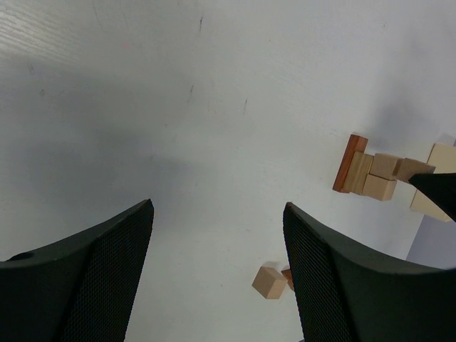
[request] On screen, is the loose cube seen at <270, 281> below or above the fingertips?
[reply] below
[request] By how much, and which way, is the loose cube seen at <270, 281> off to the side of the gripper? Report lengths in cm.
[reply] right by 6.3 centimeters
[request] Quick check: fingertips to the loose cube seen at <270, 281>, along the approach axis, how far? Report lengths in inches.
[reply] 1.6 inches
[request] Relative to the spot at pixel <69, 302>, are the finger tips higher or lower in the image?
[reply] higher
